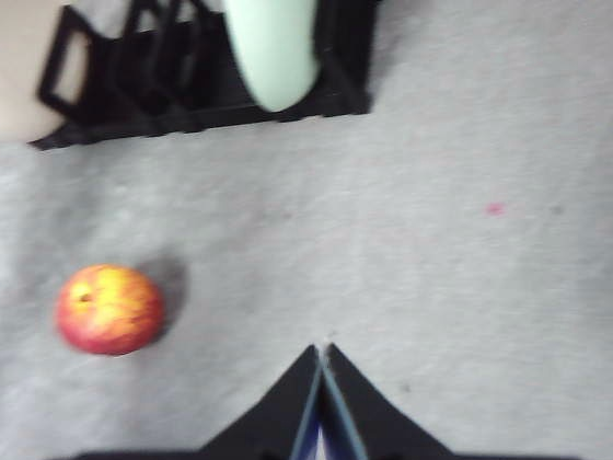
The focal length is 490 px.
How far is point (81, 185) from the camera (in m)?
0.516
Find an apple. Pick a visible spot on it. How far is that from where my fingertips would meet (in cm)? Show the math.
Where the fingertips would meet: pixel (323, 356), depth ≈ 13.4 cm
Apple: pixel (110, 312), depth ≈ 37.2 cm
Forward = object depth - fingertip depth = 37.2 - 13.4 = 23.8 cm
Right of the fingertips ≈ -16.1 cm
Down from the fingertips ≈ 1.3 cm
Distance = sqrt(forward^2 + right^2 + down^2) = sqrt(23.8^2 + (-16.1)^2 + 1.3^2) = 28.8 cm
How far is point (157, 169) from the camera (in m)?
0.476
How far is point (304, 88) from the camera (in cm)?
35.6
